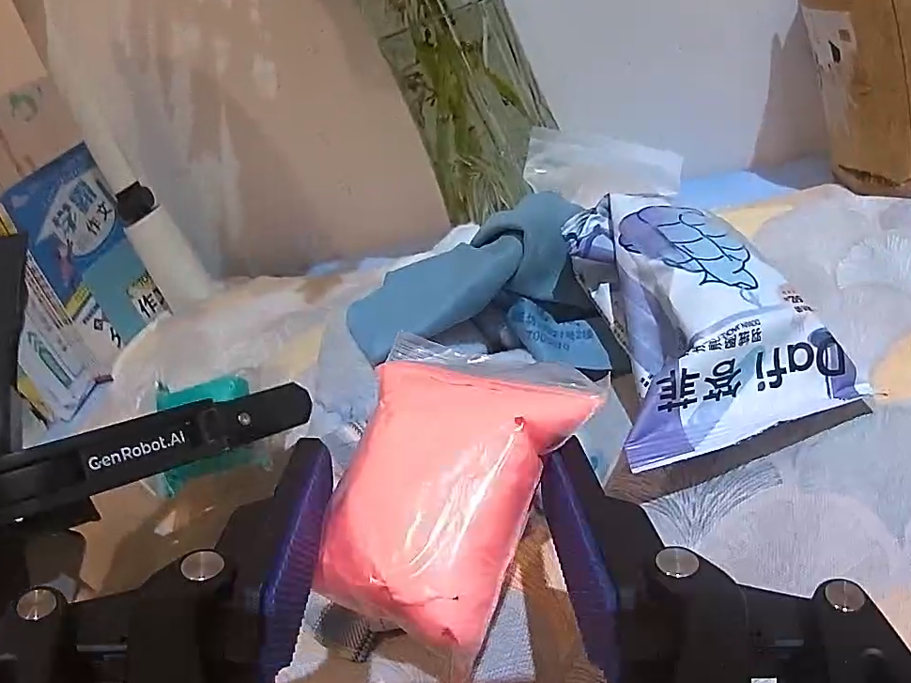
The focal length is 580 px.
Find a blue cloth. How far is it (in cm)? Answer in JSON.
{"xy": [520, 255], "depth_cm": 21.0}
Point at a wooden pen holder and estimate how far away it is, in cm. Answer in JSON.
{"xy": [881, 35], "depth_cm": 19.1}
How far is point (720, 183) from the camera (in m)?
0.333
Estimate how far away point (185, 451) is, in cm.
16.4
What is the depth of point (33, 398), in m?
0.448
